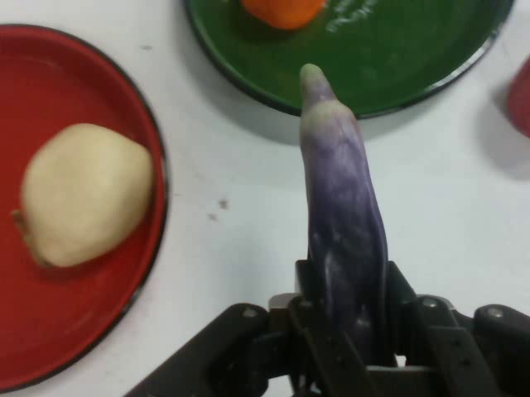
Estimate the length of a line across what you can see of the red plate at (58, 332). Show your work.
Actual size ≈ 20.2 cm
Edge pixels: (84, 43), (84, 354)
Size in pixels = 354 - 43 = 311 px
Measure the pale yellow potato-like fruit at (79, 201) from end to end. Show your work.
Actual size ≈ 8.9 cm
Edge pixels: (48, 265), (115, 131)
Size in pixels = √((115 - 48)² + (265 - 131)²) = 150 px
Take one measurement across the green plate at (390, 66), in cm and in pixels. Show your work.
Actual size ≈ 17.3 cm
Edge pixels: (209, 59), (479, 59)
Size in pixels = 479 - 209 = 270 px
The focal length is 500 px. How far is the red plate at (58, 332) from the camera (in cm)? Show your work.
Distance = focal length · actual size / size in pixels = 500 · 20.2 / 311 = 32.5 cm
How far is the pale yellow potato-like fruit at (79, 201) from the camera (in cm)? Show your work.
Distance = focal length · actual size / size in pixels = 500 · 8.9 / 150 = 29.7 cm
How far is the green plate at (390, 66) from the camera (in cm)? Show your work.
Distance = focal length · actual size / size in pixels = 500 · 17.3 / 270 = 32.0 cm
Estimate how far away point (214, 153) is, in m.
0.351
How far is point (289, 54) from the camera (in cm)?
35.3
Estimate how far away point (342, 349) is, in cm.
10.8
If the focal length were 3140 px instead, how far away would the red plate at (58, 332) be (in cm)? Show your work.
Distance = focal length · actual size / size in pixels = 3140 · 20.2 / 311 = 203.9 cm
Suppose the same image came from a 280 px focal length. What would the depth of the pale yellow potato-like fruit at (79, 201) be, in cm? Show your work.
Distance = focal length · actual size / size in pixels = 280 · 8.9 / 150 = 16.6 cm
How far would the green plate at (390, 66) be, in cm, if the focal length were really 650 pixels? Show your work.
Distance = focal length · actual size / size in pixels = 650 · 17.3 / 270 = 41.6 cm
